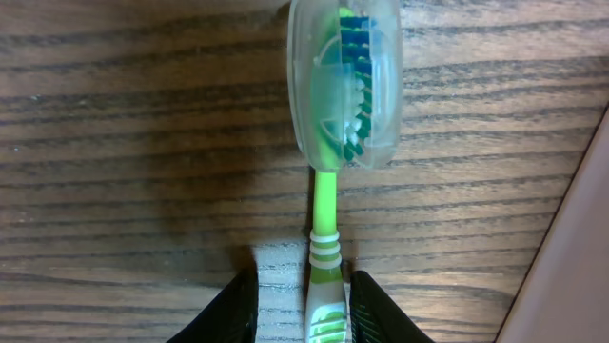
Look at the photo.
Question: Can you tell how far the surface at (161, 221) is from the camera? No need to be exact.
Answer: around 9 cm

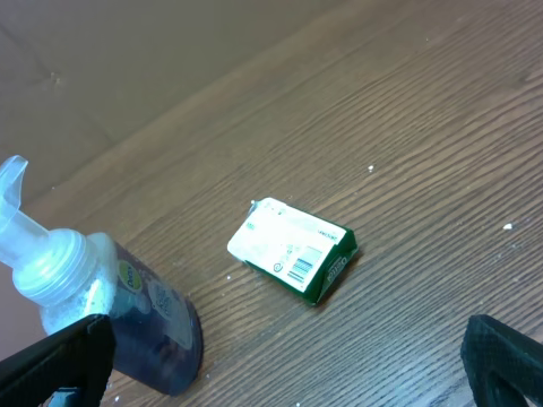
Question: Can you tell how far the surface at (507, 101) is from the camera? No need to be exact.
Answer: around 30 cm

